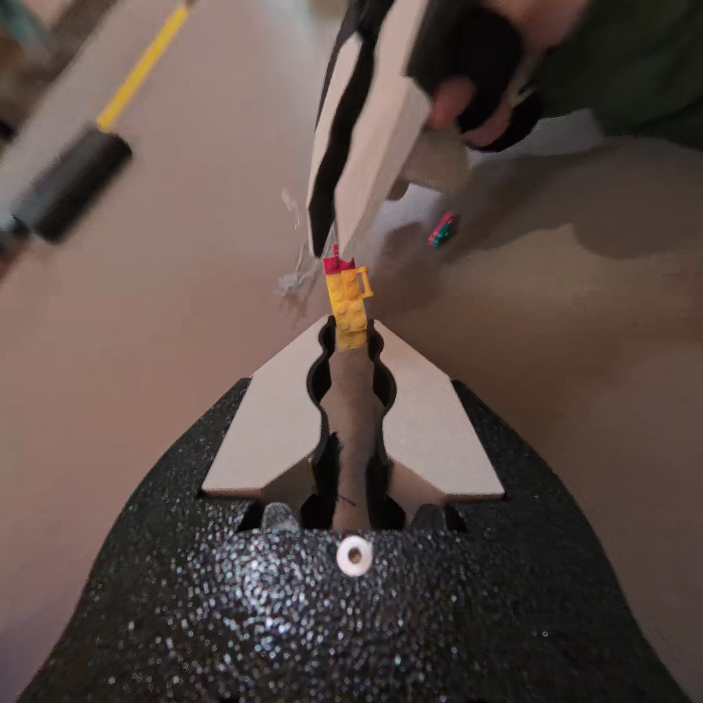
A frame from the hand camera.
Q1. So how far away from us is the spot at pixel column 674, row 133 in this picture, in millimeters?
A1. 166mm

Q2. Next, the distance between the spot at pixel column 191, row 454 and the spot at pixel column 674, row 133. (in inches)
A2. 11.1in

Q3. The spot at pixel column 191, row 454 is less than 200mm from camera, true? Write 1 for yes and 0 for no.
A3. 1

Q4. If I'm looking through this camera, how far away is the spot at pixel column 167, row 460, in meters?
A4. 0.069m

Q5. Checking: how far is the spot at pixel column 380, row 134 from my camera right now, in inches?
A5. 4.3in

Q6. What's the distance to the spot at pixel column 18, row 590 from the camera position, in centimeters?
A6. 19.4cm

